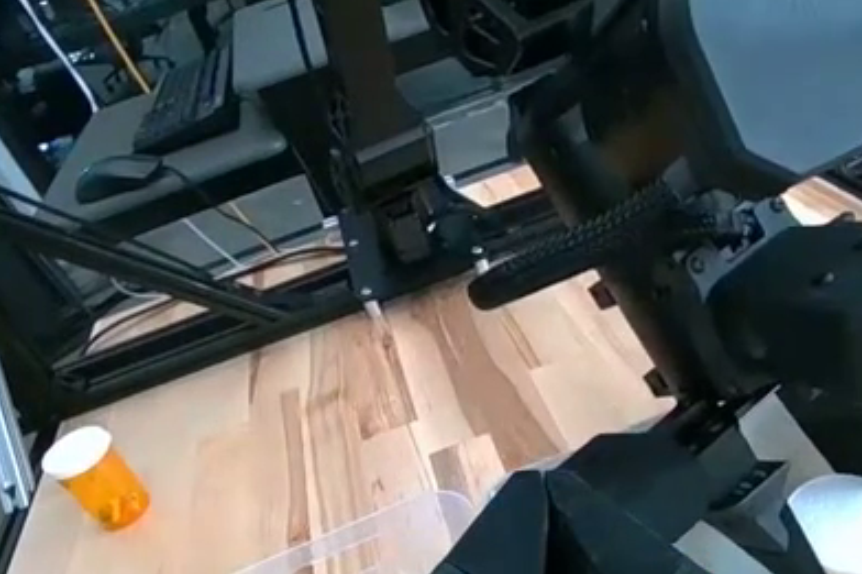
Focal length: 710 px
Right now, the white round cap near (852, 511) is 0.201 m from the gripper tips.
